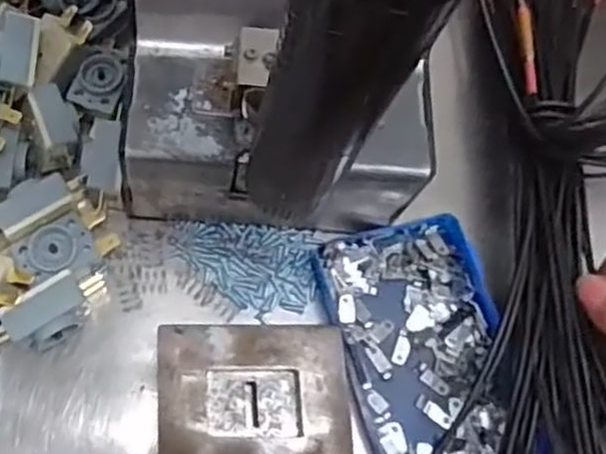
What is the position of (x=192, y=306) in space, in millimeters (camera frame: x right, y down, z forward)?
(-53, 38, 335)

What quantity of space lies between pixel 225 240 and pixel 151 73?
0.096 meters

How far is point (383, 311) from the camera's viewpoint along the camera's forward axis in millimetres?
348

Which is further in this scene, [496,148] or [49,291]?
[496,148]

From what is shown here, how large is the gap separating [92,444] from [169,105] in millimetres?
154

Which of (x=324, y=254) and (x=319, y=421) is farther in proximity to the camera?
(x=324, y=254)

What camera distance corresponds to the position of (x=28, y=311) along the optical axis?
0.295 meters

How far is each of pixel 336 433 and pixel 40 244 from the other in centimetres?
15.2

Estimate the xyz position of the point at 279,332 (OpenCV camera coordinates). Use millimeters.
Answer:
(-12, 45, 312)

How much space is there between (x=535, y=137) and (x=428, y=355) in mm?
111

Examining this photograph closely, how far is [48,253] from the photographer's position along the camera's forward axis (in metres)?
0.312

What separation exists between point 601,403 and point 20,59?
0.953 feet

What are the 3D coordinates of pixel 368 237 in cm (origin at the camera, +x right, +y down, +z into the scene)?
(2.8, 0.4, 35.4)

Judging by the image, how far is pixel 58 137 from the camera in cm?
32.4

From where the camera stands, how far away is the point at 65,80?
1.122ft

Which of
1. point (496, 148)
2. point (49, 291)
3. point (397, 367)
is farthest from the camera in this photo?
point (496, 148)

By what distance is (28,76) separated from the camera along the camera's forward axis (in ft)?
1.036

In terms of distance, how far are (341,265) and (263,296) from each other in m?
0.039

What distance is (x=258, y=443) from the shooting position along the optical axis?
0.297 meters

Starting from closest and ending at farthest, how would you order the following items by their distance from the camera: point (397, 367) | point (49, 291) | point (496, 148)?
1. point (49, 291)
2. point (397, 367)
3. point (496, 148)

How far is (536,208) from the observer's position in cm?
35.1

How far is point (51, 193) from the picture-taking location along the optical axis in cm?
32.0

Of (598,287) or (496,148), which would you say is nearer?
(598,287)
